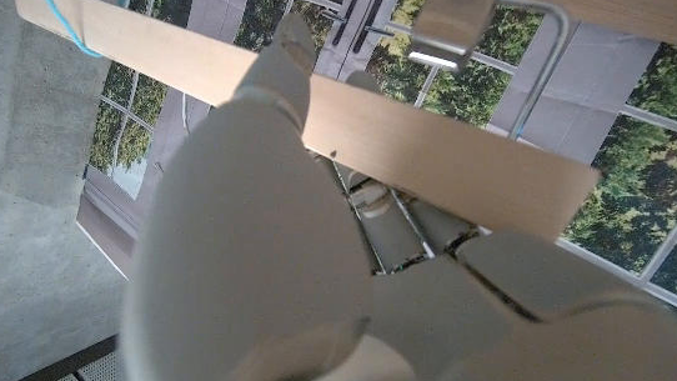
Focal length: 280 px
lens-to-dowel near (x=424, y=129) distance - 114 mm.
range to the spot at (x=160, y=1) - 708 mm.
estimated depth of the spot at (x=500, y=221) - 107 mm.
